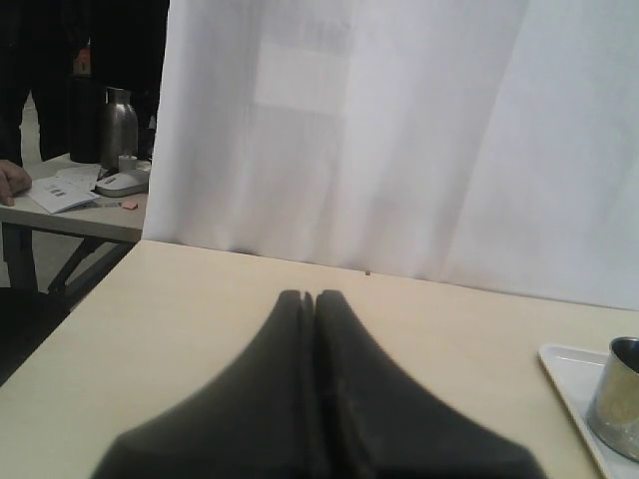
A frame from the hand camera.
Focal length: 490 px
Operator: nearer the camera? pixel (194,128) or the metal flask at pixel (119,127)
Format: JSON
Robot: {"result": "pixel (194,128)"}
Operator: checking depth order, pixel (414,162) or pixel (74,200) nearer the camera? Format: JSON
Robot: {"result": "pixel (414,162)"}
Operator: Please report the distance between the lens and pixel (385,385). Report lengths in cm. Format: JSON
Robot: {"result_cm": 7.4}
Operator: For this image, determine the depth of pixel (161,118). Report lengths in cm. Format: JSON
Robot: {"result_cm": 64.2}
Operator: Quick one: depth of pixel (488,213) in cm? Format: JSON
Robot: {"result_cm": 67.8}
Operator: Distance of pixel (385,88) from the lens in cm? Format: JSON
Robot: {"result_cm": 62.2}
